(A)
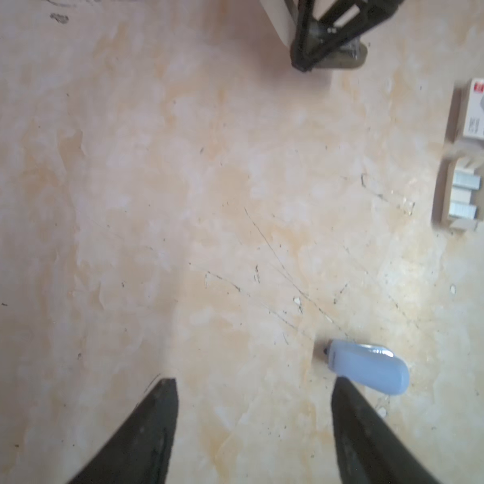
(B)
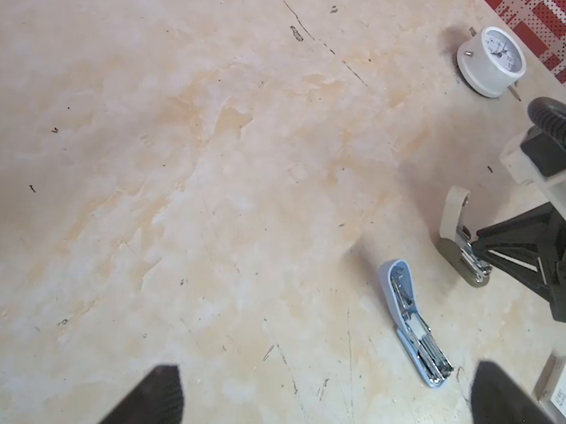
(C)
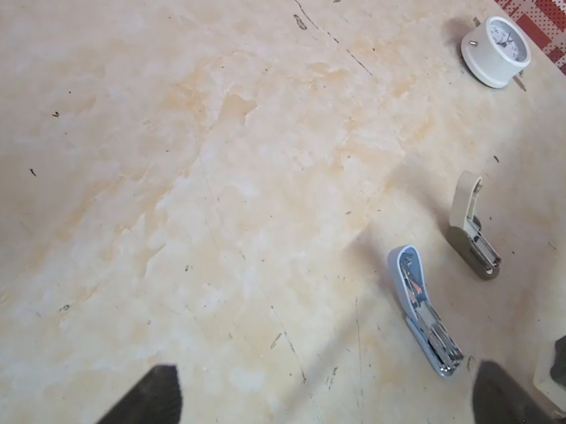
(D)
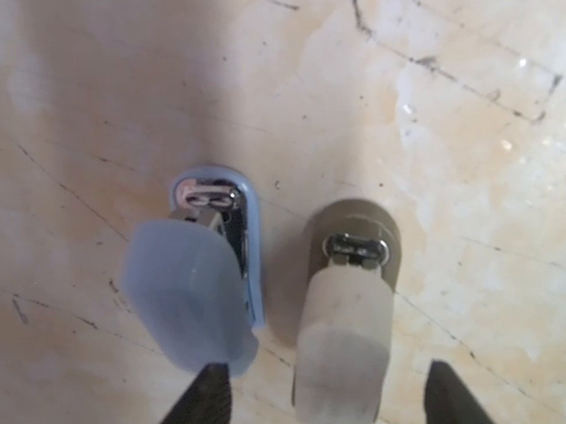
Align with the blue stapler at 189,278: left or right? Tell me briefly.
The blue stapler at 189,278? left.
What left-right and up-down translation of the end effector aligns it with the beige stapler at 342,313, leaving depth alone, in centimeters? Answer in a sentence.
The move is 0.5cm right and 1.9cm up.
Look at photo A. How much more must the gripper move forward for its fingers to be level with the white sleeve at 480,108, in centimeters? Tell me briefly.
20.9cm ahead.
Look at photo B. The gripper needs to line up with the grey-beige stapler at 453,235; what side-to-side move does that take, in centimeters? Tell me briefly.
13.0cm right, more or less.
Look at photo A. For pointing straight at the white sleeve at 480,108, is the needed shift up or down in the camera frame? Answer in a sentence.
Head up to aim at the white sleeve at 480,108.
